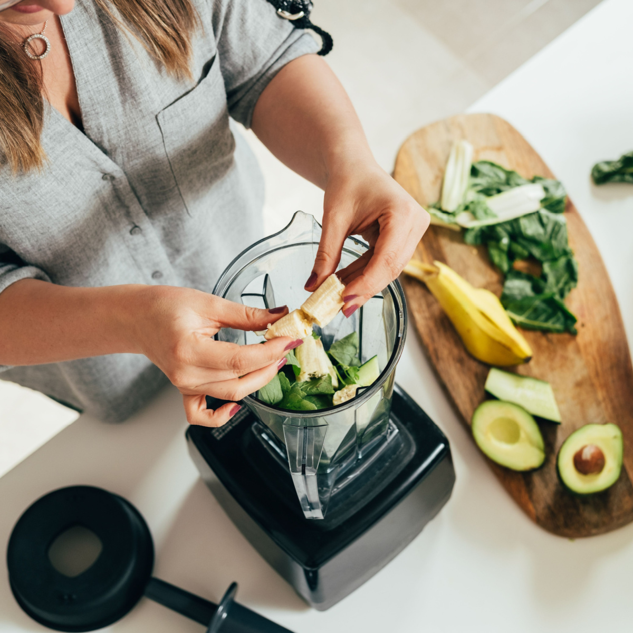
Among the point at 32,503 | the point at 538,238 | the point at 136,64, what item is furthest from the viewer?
the point at 538,238

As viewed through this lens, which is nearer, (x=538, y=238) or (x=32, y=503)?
(x=32, y=503)

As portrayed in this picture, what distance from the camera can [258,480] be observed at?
75 cm

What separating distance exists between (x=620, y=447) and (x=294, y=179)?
5.70ft

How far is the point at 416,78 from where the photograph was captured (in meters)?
2.55

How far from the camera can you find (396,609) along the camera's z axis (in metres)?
0.82

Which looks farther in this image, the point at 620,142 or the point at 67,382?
the point at 620,142

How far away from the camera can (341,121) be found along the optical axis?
75cm

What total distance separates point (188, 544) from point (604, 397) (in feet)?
2.60

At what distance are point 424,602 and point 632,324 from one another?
678 mm

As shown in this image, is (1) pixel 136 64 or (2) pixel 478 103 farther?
(2) pixel 478 103

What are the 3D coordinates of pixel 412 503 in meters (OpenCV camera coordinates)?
(0.14, 0.27, 0.77)

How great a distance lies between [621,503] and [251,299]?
0.72 m

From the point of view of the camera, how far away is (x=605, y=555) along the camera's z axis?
870mm

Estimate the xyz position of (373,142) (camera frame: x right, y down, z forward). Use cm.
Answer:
(26, -81, 243)

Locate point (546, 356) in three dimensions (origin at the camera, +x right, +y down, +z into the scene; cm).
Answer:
(45, 8, 103)

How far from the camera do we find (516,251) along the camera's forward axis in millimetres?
1142

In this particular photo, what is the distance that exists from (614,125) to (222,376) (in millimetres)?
1214

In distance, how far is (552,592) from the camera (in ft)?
2.73

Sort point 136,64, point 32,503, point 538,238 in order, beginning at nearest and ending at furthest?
point 136,64
point 32,503
point 538,238

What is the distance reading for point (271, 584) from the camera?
2.75 ft

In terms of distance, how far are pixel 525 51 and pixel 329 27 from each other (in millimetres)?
982

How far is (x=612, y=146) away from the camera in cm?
125
